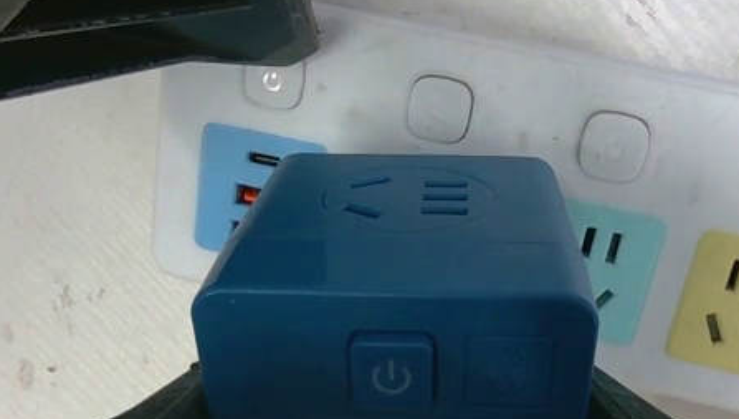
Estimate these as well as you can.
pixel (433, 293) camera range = 9.8 centimetres
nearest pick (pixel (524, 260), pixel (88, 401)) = pixel (524, 260)
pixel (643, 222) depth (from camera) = 16.7 centimetres
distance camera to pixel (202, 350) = 10.5 centimetres
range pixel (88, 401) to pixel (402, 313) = 19.5 centimetres
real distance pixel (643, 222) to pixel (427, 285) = 8.9 centimetres
